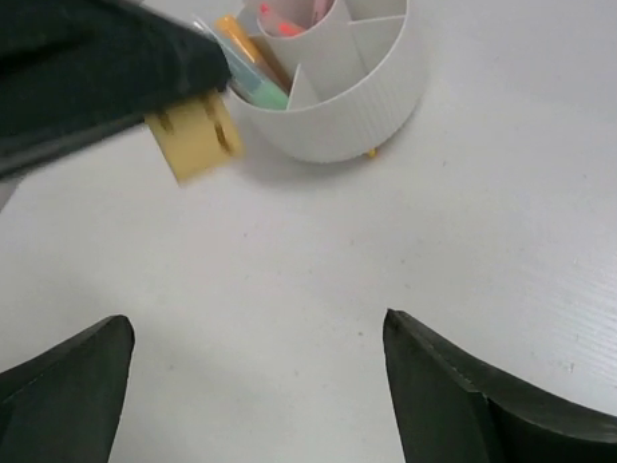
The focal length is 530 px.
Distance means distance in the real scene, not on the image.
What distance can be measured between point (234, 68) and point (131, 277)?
0.218 metres

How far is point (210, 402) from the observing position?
0.406 m

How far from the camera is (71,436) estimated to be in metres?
0.102

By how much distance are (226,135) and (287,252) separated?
11.29 inches

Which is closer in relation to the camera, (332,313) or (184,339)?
(332,313)

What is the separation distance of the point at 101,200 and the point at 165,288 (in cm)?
14.6

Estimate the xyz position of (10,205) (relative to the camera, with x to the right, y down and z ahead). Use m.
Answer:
(-0.352, -0.031, 0.601)

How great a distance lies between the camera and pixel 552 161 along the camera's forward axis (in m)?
0.390

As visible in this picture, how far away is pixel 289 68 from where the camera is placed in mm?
392

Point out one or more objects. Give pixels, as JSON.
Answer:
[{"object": "white cup", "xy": [367, 78]}]

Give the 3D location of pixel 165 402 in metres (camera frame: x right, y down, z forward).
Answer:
(-0.117, 0.140, 0.420)

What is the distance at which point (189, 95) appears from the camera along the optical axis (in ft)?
0.473

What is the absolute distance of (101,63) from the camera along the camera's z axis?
0.135 metres

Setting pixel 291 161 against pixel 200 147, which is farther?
pixel 291 161

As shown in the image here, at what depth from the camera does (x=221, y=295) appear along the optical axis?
44.3 centimetres

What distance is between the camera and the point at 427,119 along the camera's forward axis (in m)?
0.441

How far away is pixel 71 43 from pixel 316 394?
0.304 meters

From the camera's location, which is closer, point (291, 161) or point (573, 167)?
point (573, 167)
